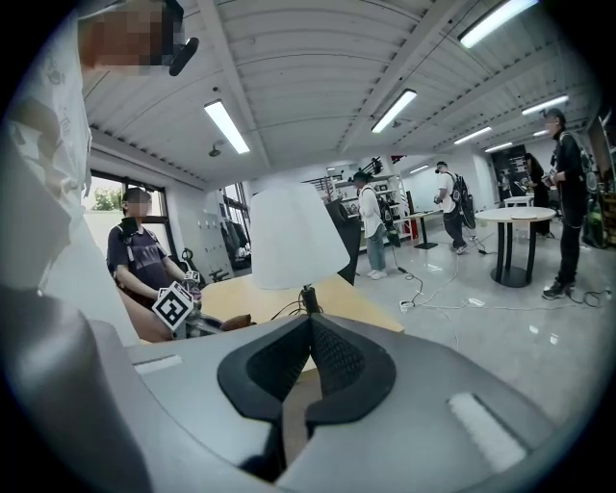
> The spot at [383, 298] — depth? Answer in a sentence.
Its depth is about 1.63 m.
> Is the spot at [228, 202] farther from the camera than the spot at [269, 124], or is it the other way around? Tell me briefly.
Farther: the spot at [228, 202]
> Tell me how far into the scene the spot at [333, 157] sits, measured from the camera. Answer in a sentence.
The camera is 3.73 m from the spot at [333, 157].
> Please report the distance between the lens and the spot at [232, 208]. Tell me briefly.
Around 4.55 m.
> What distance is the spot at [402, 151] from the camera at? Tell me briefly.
About 3.78 m.
